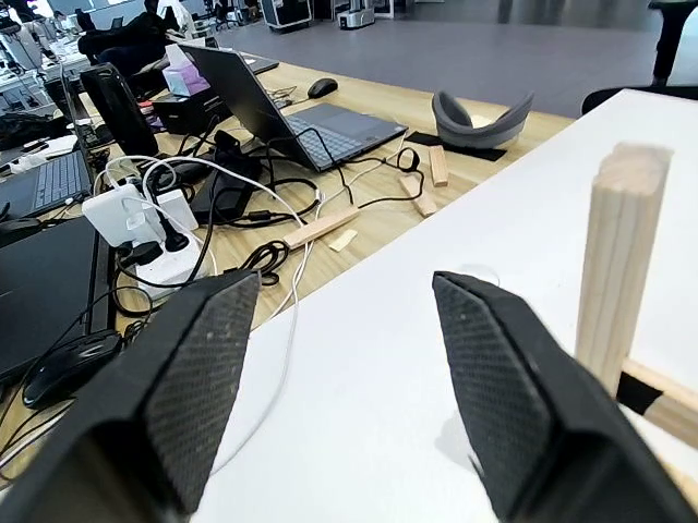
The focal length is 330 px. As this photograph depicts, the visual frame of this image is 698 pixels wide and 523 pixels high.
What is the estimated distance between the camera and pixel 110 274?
505 millimetres

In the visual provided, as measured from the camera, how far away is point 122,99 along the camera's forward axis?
2.592 ft

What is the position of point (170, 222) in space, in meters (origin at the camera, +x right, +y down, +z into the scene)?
(-0.260, -0.069, 0.491)

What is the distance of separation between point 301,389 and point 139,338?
0.939ft

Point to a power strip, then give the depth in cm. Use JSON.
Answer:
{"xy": [171, 266], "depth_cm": 47.4}

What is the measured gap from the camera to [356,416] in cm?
29.9

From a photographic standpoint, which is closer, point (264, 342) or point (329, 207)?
point (264, 342)

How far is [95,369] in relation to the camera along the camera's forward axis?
1.213 ft

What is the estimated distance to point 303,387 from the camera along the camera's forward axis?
0.33 meters

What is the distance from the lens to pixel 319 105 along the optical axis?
36.85 inches

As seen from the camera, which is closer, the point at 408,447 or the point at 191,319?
the point at 191,319

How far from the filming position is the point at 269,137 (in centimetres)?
72.2

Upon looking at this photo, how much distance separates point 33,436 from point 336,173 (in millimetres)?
572

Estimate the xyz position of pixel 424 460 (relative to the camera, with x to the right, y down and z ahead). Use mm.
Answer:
(63, 153, 266)

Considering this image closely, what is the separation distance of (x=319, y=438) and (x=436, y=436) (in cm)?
10.1

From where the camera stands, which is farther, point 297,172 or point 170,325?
point 297,172

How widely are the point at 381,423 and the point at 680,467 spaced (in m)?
0.21

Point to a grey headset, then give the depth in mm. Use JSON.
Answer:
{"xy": [480, 137], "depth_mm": 603}

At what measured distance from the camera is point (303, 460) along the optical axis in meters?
0.28
